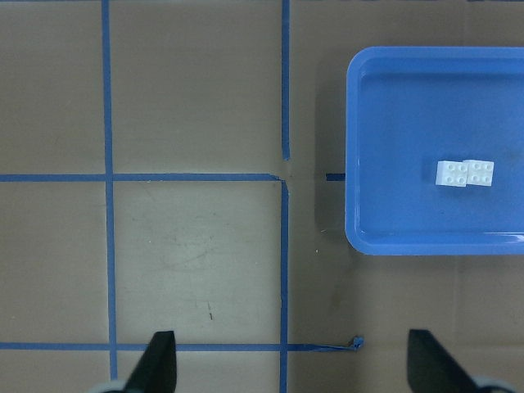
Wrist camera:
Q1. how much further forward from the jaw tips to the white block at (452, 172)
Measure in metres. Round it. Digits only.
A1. 0.35

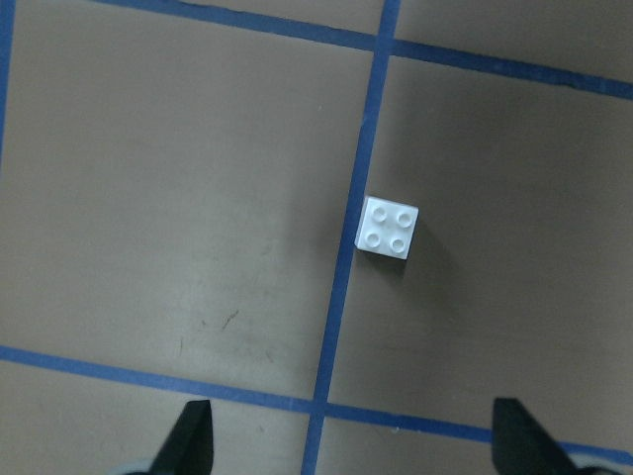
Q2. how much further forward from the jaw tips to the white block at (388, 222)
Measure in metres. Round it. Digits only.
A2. 0.12

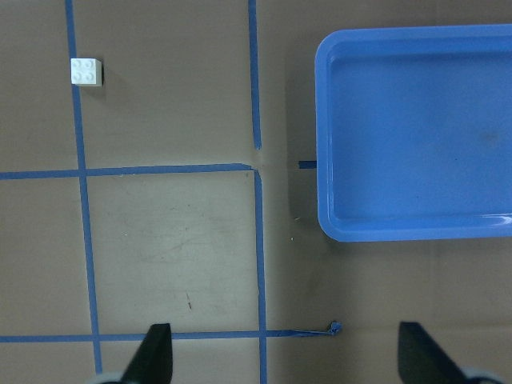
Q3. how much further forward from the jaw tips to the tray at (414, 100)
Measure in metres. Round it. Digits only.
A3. 0.35

